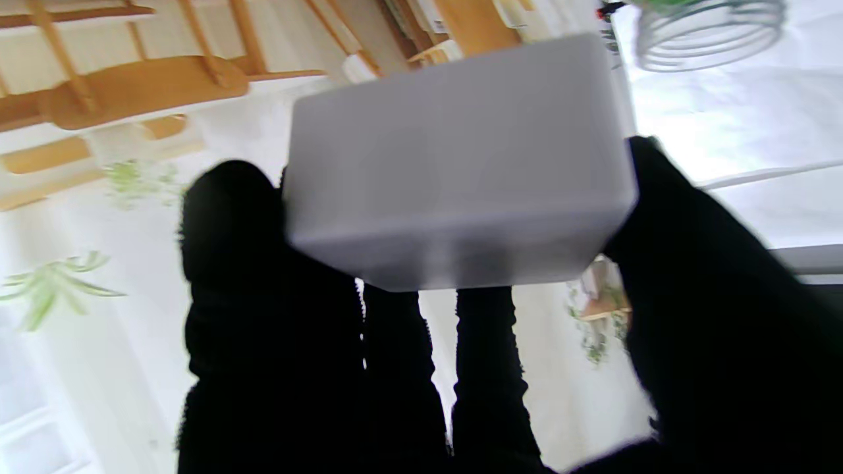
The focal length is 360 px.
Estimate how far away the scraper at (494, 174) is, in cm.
6.2
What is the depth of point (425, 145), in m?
0.064
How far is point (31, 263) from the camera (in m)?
0.287
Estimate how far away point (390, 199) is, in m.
0.063
